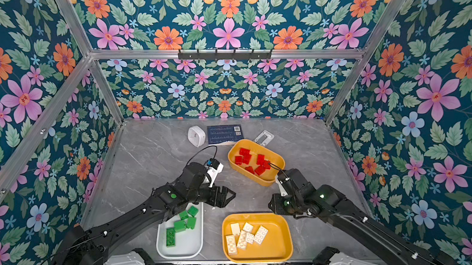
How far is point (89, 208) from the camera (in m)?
0.955
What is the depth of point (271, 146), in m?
1.109
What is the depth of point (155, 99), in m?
1.156
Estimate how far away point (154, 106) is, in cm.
118.6
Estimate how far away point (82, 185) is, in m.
0.936
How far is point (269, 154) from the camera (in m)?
1.017
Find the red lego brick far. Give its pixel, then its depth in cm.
(245, 153), 105.2 cm
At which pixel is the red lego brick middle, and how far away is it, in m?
(260, 158), 1.035 m
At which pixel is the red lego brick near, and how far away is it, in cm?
(259, 170), 100.9 cm
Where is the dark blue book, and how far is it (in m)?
(217, 135), 1.139 m
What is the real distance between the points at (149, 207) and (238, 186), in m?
0.511
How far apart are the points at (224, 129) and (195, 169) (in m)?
0.574
